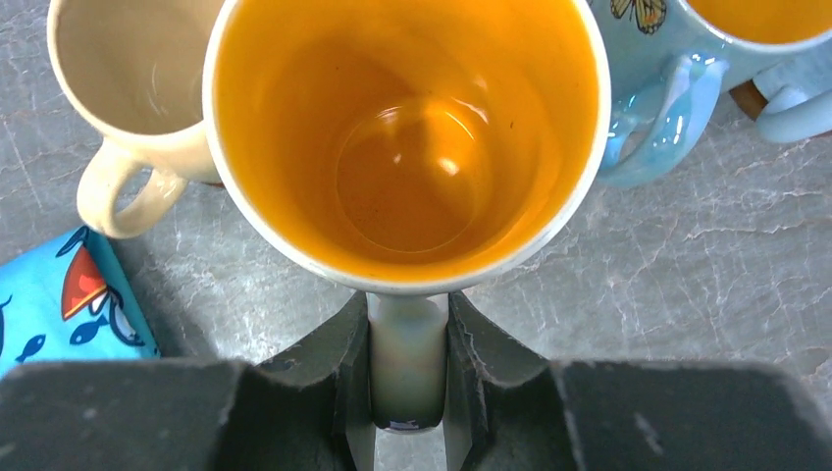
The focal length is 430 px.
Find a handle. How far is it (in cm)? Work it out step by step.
Location: (683, 98)
Opposite edges: (633, 185), (683, 56)
Apparent size = sqrt((683 - 633)^2 + (185 - 56)^2) = 138 px
Physical size ≈ 5.4 cm
Depth = focal length * physical size / apparent size = 430 * 5.4 / 138 = 16.8 cm
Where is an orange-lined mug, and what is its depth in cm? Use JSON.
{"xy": [408, 115], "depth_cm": 15.5}
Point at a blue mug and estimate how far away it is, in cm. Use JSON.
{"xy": [680, 61], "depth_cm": 16.0}
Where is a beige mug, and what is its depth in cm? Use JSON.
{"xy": [129, 44], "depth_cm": 19.8}
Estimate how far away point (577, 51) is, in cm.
9.5
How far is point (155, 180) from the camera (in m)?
0.219
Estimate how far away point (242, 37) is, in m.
0.095
